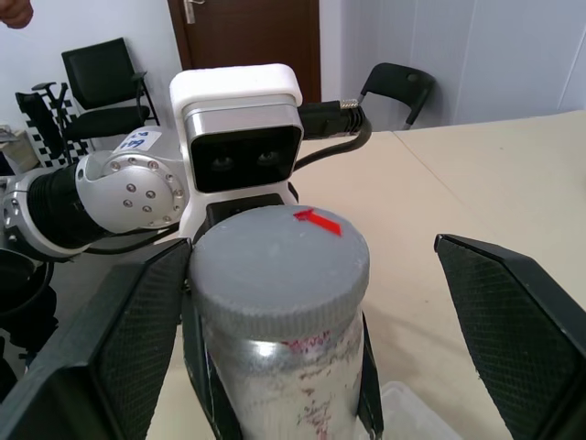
Q: Is the breadth of the grey lid at (276, 277) smaller than 20 mm?
A: no
